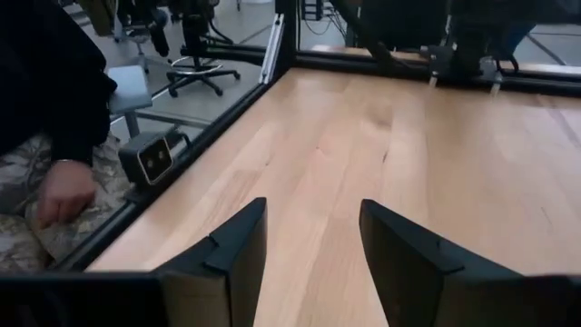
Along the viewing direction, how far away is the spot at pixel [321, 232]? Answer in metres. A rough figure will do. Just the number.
0.29

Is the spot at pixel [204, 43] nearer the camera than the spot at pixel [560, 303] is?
No.

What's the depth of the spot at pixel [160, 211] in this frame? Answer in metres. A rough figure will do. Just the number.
0.31

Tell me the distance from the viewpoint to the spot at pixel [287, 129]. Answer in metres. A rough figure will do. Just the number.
0.45

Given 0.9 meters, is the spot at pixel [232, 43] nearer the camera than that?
Yes.

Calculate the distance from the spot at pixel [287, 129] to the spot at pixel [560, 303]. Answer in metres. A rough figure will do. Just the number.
0.42

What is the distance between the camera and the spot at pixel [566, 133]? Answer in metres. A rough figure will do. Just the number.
0.42

